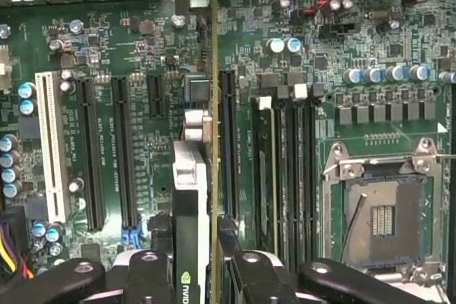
- the bare CPU socket at (381, 212) width estimate (millimetres): 44
- farther from lens, the bare CPU socket at (381, 212) or the gpu at (191, 182): bare CPU socket
